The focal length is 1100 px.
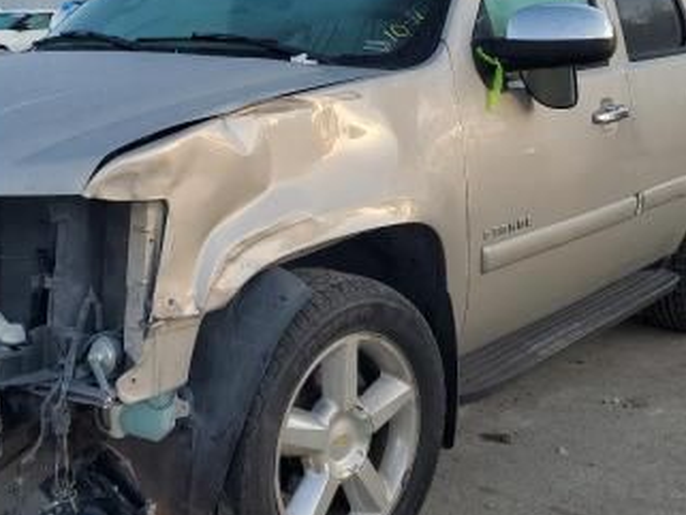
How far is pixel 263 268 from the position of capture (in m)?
2.71

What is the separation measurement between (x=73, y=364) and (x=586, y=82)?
2.30 m

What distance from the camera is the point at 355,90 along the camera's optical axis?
118 inches

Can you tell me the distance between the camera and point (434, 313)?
339 cm

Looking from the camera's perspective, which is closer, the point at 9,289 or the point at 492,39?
the point at 9,289

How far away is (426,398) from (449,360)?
0.71 feet

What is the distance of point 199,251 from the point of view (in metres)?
2.49

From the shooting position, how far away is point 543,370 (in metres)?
5.02

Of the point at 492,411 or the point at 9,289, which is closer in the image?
the point at 9,289

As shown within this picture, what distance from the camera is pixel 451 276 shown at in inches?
133

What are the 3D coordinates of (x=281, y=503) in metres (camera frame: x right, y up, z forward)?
(-0.16, -0.64, 2.87)

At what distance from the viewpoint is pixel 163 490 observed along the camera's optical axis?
2.65 meters

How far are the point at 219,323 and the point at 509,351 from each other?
1477 mm

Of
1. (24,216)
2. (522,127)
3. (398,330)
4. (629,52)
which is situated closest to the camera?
(24,216)

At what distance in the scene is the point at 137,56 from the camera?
135 inches

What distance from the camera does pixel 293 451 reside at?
2895 millimetres

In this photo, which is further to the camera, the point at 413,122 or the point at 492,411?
the point at 492,411

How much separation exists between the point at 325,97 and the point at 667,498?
186 cm

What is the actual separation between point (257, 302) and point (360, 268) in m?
0.65

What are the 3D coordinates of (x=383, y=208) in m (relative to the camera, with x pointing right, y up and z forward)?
(0.11, 0.13, 3.01)

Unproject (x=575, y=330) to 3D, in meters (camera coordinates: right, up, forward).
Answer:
(0.85, -0.27, 4.15)

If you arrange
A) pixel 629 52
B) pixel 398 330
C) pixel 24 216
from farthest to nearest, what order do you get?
pixel 629 52
pixel 398 330
pixel 24 216

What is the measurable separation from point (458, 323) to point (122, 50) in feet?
4.67
